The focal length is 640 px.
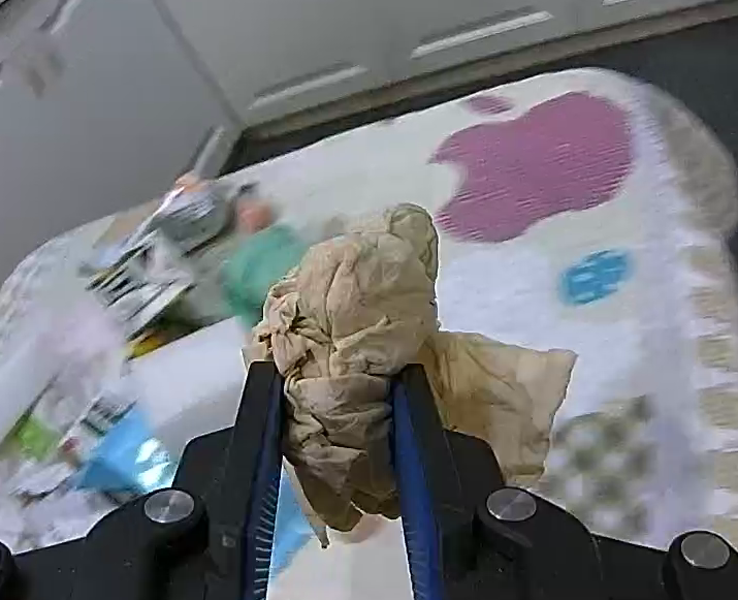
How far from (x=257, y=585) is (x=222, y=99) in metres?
1.64

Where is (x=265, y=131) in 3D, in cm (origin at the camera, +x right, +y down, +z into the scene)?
(-26.9, -43.9, 161.4)

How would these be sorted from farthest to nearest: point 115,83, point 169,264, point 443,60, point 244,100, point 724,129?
point 244,100
point 443,60
point 115,83
point 724,129
point 169,264

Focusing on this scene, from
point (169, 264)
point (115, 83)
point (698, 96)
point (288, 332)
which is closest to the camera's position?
point (288, 332)

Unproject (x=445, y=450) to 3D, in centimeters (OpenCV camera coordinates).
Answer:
(1.1, 2.2, 9.1)

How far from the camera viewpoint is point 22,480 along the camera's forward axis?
32.5 cm

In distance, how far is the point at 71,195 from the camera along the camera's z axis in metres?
1.08

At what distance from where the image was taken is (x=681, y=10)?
3.822ft

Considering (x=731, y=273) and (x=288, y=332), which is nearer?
(x=288, y=332)

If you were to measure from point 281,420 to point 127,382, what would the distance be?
0.828ft

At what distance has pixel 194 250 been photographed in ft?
1.45

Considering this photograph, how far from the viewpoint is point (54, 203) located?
104.7 centimetres

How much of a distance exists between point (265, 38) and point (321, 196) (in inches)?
45.12

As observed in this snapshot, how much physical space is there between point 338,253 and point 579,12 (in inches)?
52.91

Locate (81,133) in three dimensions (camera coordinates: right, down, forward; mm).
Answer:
(-560, -315, 1119)

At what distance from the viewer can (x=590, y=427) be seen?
0.779ft

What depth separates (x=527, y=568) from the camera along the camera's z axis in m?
0.07

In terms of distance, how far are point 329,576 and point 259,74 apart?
1442 mm

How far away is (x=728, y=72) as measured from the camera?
105.6 centimetres

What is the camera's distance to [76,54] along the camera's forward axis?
3.657 ft

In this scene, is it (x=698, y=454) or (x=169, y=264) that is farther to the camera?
(x=169, y=264)

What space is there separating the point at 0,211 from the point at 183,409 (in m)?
0.89

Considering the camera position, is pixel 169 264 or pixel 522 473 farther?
pixel 169 264
